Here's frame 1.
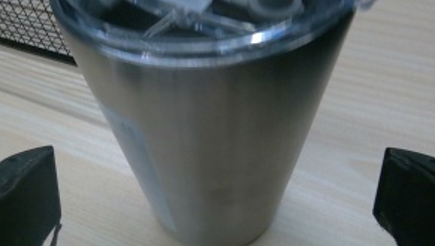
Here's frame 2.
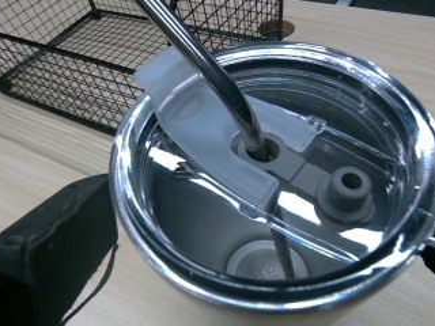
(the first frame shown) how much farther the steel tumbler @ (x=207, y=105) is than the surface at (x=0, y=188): 1 inch.
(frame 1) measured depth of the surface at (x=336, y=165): 9 inches.
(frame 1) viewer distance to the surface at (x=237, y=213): 6 inches.
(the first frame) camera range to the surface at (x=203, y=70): 3 inches.
